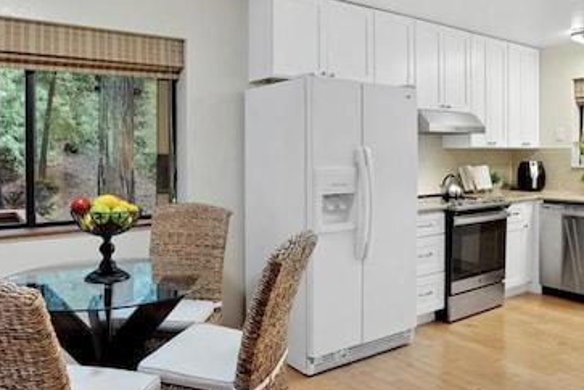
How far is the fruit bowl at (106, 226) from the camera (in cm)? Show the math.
Edges: (105, 193), (105, 285)
Real size ≈ 39.6 cm
Size in the image = 285 − 193 = 92 px
Focal length ≈ 540 px
Depth = focal length × real size ÷ size in the image = 540 × 39.6 ÷ 92 = 232.4 cm
